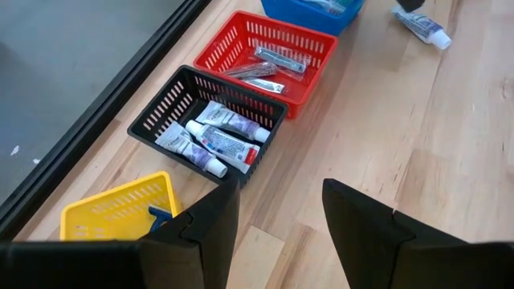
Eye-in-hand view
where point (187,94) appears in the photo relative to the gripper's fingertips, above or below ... Above.
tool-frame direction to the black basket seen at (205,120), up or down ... Down.
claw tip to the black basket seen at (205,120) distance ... 24.1 cm.
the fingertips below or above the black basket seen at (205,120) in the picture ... Below.
